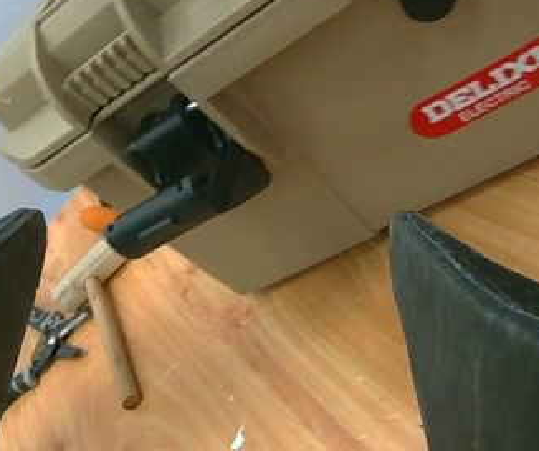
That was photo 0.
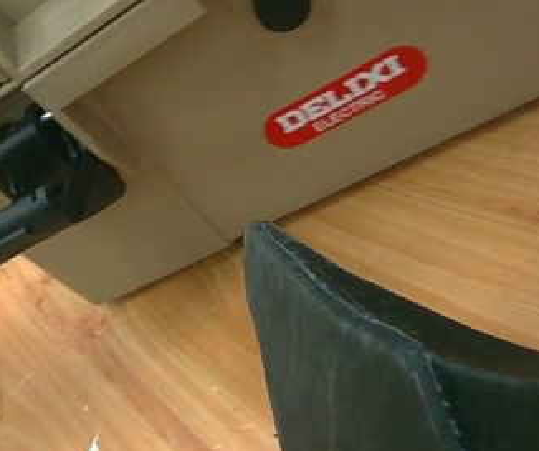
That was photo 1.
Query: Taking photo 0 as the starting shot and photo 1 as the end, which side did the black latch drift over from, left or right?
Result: Right.
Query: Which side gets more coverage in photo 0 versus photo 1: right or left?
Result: Left.
